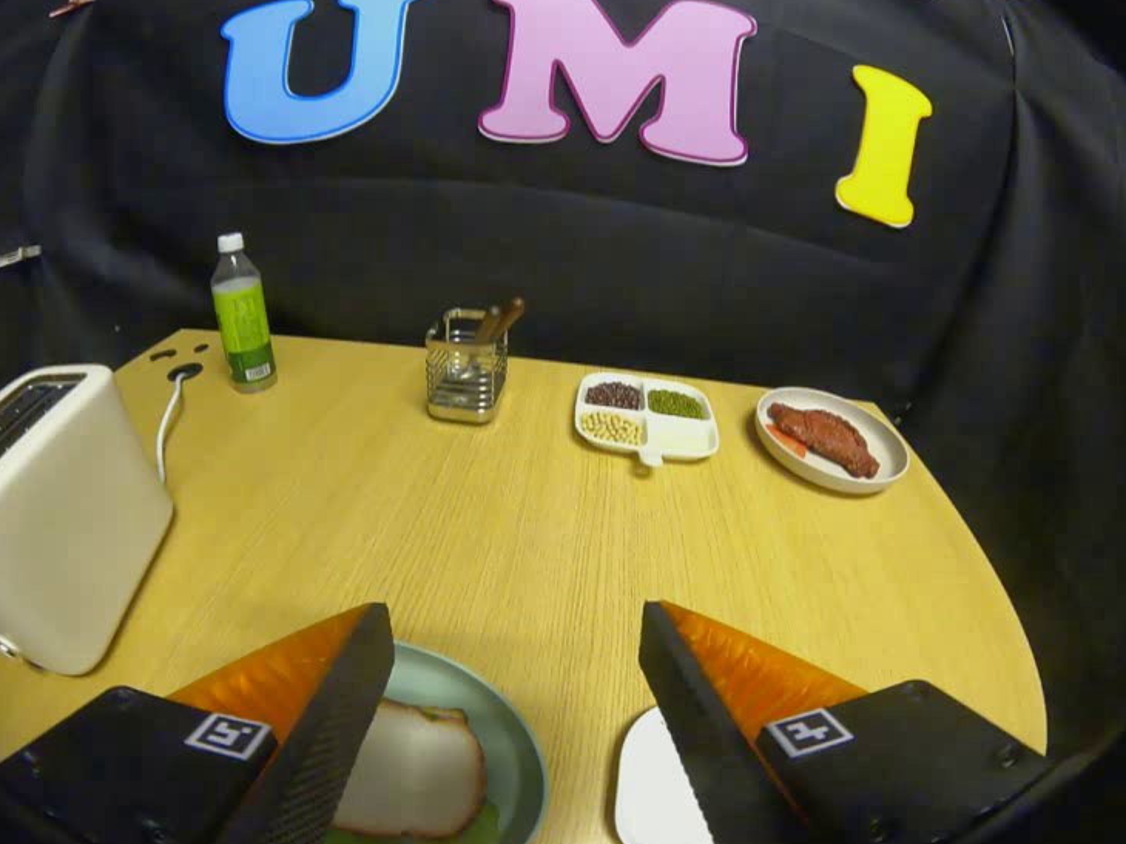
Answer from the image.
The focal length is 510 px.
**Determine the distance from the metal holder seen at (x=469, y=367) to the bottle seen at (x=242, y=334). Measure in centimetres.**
27.5 cm

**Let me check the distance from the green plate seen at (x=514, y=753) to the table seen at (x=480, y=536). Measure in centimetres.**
20.2 cm

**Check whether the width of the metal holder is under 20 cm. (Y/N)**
Y

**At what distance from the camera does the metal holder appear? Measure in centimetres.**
50.9 cm

